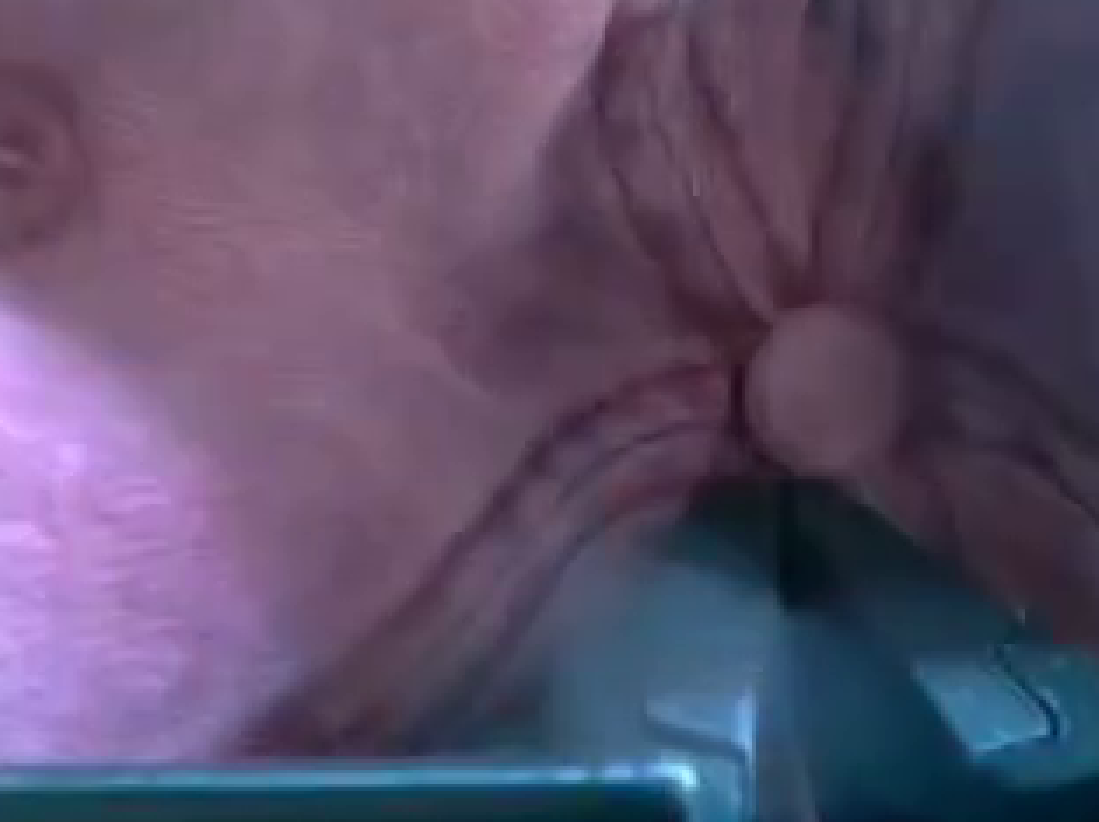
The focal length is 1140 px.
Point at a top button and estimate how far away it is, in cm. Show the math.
Position in the image: (827, 362)
Opposite edges: (747, 391), (901, 391)
Apparent size = 901 - 747 = 154 px
Physical size ≈ 1.6 cm
Depth = focal length * physical size / apparent size = 1140 * 1.6 / 154 = 11.8 cm
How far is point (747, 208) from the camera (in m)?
0.11
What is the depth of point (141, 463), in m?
0.09
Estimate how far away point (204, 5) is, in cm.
9.2
